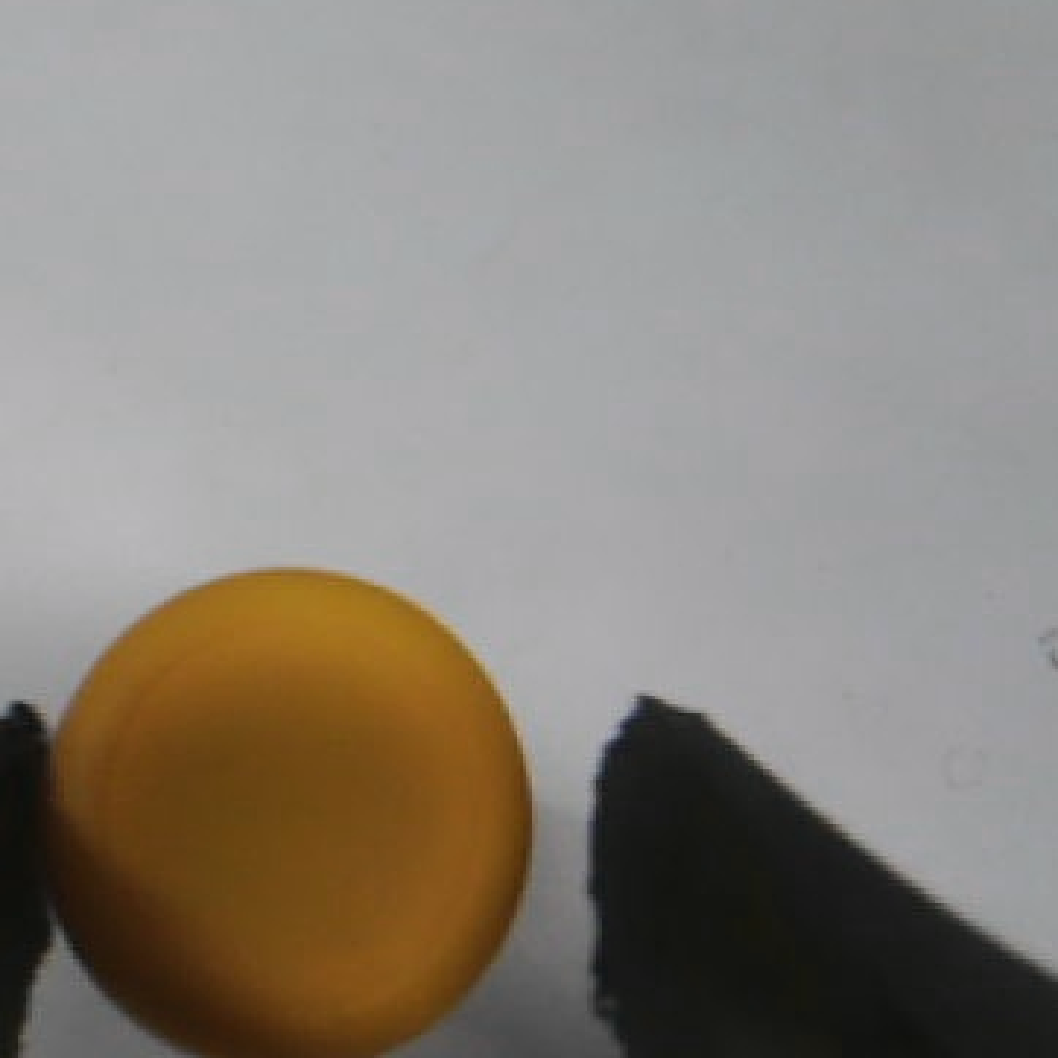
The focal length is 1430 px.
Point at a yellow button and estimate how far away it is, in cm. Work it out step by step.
Location: (290, 784)
Edges: (51, 821), (530, 821)
Size in the image = 530 - 51 = 479 px
Actual size ≈ 3.7 cm
Depth = focal length * actual size / size in the image = 1430 * 3.7 / 479 = 11.0 cm
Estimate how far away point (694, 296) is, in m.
0.207
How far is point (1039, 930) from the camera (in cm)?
18.9
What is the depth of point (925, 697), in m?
0.196
